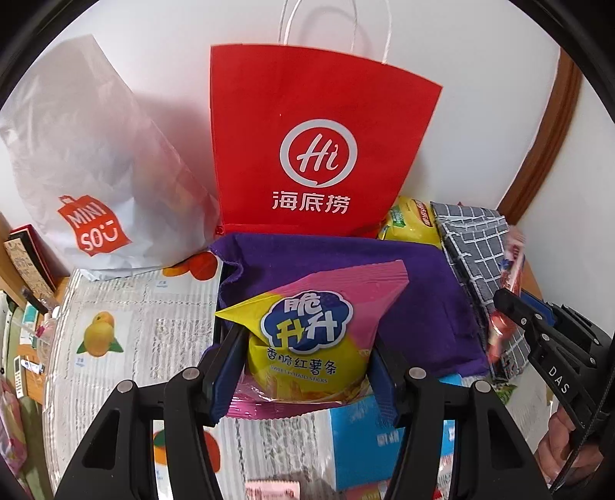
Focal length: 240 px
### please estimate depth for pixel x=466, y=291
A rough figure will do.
31 centimeters

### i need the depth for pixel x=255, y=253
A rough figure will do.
31 centimeters

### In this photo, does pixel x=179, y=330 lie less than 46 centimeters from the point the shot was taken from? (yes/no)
Yes

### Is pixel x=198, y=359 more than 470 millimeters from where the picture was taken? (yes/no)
No

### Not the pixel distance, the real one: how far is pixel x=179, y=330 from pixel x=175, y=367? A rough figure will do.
5 centimeters

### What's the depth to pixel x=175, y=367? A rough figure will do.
22 centimeters

